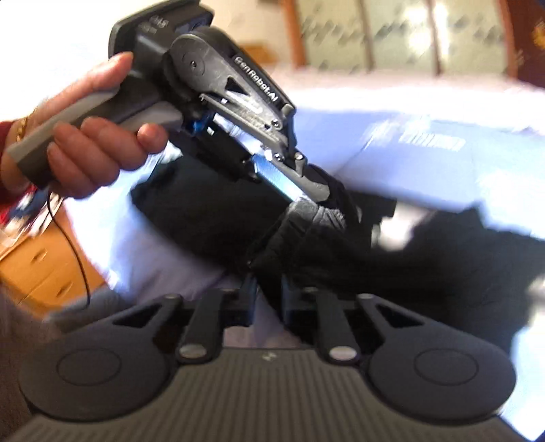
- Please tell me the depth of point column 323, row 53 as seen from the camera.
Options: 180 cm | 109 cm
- 180 cm
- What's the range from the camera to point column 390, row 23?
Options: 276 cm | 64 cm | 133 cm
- 133 cm
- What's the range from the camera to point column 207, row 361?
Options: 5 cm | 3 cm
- 5 cm
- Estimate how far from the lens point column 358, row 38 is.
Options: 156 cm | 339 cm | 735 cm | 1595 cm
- 156 cm
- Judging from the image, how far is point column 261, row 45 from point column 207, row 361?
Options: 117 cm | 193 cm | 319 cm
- 193 cm
